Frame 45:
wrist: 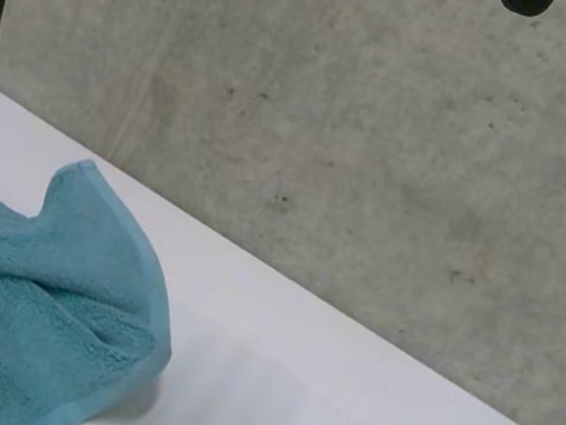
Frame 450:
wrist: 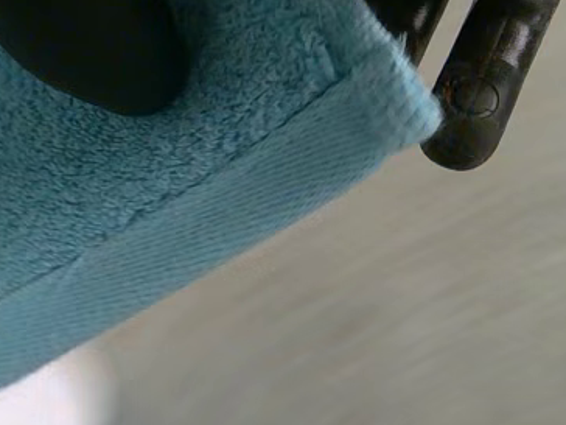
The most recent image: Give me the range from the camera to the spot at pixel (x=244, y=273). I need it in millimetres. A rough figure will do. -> Around 634mm
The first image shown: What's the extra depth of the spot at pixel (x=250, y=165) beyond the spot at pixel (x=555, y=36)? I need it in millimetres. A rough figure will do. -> Around 108mm
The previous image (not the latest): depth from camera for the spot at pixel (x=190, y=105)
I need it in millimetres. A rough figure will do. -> Around 693mm
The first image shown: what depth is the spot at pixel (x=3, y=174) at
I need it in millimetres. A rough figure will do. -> Around 617mm
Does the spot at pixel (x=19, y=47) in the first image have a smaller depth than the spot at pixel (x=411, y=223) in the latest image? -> No
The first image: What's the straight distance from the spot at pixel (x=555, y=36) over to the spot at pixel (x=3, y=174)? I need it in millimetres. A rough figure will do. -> Around 567mm
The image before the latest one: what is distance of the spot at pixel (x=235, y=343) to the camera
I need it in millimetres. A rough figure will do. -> Around 601mm
